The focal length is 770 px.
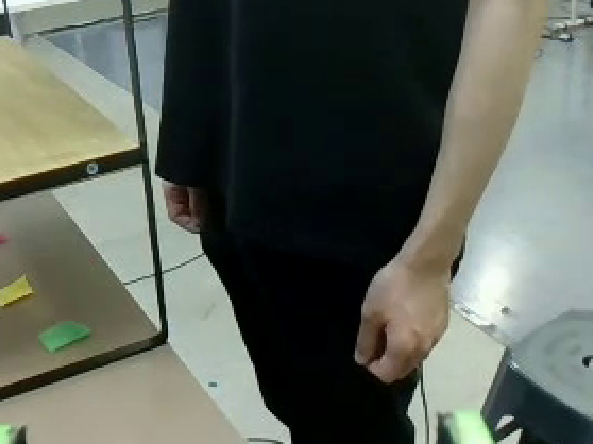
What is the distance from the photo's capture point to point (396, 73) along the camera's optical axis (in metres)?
0.593

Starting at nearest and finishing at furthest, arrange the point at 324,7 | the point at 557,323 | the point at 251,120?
the point at 324,7, the point at 251,120, the point at 557,323

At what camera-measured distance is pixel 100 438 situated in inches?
18.83

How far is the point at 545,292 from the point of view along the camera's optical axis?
6.900 feet

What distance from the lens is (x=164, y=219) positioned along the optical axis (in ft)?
8.498

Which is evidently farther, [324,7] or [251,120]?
[251,120]

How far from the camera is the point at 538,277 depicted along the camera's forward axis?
217.0 cm

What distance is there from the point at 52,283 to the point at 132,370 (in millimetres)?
149

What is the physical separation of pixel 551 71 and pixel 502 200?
152.4 cm

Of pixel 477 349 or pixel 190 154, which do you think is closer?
pixel 190 154

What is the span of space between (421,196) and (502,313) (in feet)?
4.822

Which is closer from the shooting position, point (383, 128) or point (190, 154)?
point (383, 128)

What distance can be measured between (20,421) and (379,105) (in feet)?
1.190

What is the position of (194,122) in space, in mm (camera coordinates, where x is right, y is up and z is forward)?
(-99, 98, 742)

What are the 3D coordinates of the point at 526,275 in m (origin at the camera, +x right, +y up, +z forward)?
(0.673, -0.155, 2.169)

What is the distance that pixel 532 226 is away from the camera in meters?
2.414

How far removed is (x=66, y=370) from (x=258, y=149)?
0.252 meters

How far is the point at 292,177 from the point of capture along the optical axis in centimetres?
65.2

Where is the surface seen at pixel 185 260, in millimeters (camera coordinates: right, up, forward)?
(-336, -118, 2320)

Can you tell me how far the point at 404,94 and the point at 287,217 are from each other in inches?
6.08

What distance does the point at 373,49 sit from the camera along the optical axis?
586 mm

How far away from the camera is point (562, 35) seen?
4.403 m

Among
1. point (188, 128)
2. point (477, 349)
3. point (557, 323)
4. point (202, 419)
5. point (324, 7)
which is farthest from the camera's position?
point (477, 349)
